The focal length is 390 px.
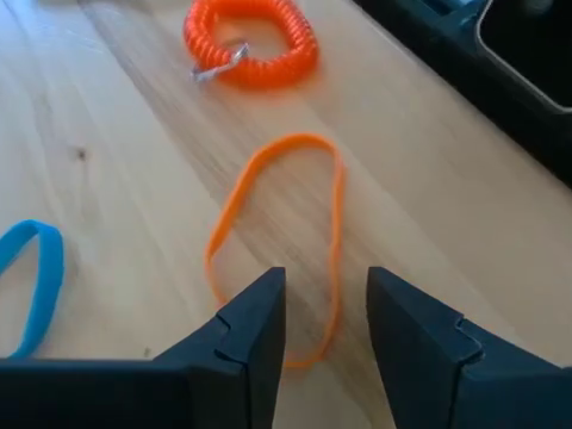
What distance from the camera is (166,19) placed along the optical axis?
0.542 ft

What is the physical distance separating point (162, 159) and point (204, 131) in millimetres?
18

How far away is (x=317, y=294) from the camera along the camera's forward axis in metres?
0.11

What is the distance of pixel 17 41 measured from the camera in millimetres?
166

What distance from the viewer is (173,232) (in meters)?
0.12

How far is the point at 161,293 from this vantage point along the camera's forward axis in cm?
11.6

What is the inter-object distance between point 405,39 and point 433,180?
64 mm

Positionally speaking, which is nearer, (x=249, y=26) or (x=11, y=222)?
(x=11, y=222)

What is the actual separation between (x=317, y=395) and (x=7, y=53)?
0.18 metres

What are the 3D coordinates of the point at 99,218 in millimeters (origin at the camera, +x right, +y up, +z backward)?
(-62, -1, -128)

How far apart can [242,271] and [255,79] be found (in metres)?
0.07

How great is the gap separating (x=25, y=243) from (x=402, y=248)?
0.397 feet

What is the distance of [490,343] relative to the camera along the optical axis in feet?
0.21

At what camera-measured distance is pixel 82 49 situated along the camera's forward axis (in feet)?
0.53

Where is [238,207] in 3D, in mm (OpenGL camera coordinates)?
(-15, 2, -126)

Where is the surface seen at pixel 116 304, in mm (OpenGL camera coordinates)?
(-51, -27, -116)

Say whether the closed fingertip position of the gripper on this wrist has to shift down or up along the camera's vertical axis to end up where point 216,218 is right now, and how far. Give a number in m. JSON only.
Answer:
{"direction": "up", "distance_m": 0.019}

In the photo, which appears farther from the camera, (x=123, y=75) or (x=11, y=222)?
(x=123, y=75)

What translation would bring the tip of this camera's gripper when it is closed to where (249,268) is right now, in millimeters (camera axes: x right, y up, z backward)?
(-22, 4, -9)

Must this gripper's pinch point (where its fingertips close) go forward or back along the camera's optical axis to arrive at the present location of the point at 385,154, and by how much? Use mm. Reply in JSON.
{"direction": "forward", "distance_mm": 22}

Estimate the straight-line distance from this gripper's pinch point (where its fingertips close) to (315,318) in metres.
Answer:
0.01

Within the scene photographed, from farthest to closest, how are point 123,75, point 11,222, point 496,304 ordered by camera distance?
point 123,75 > point 11,222 > point 496,304

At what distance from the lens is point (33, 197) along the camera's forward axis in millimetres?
134

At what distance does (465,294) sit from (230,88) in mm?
108

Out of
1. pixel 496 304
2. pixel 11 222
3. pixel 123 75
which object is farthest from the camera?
pixel 123 75

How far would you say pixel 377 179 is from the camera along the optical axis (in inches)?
5.03

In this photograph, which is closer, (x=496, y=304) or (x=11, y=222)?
(x=496, y=304)
